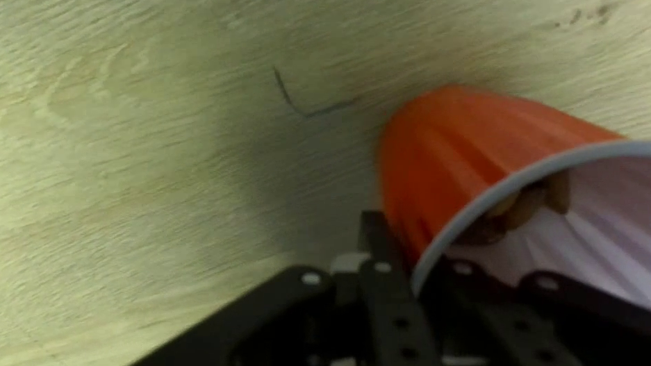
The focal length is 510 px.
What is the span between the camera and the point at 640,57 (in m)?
0.23

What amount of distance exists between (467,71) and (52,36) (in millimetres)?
177

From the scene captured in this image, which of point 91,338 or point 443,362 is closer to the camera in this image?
point 443,362

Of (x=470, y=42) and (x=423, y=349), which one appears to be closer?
(x=423, y=349)

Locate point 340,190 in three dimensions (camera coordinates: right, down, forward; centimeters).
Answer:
(0.7, 0.4, 25.0)

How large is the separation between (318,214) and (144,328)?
0.419 feet

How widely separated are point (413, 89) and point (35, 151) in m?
0.18

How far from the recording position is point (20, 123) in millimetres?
228

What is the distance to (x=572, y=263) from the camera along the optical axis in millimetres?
181

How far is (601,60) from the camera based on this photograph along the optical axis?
0.736ft

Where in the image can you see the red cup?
(488,146)

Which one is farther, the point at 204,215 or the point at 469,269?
the point at 204,215

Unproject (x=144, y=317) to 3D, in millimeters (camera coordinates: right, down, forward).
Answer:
(-105, 78, 286)

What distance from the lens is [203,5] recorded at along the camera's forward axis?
20.8 centimetres

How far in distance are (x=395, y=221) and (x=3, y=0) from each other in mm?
181

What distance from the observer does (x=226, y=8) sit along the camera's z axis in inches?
8.21

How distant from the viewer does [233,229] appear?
259 mm

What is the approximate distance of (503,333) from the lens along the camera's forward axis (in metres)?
0.10
